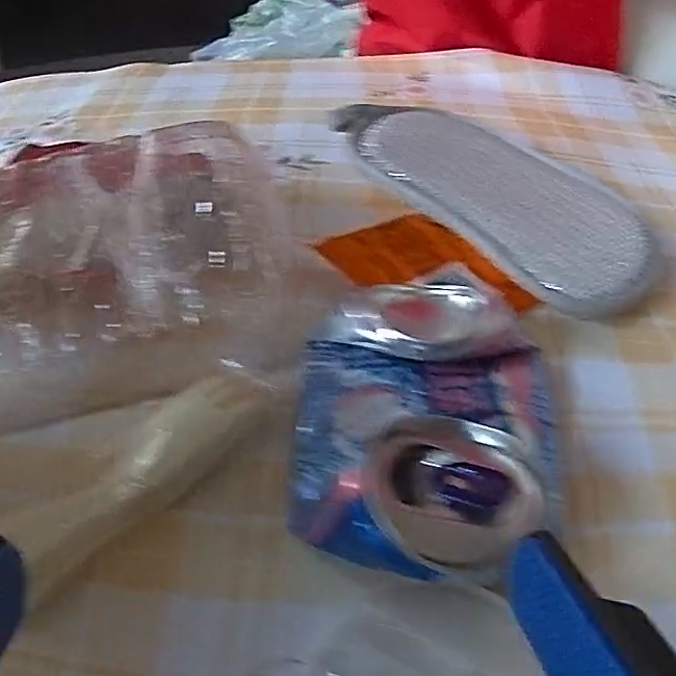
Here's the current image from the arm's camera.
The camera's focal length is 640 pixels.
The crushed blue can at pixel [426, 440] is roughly 8.7 cm across.
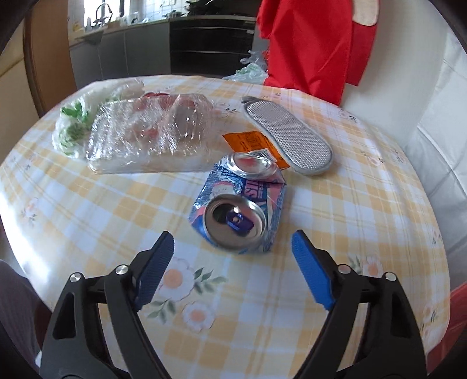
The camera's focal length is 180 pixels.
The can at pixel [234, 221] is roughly 5.2 cm across.
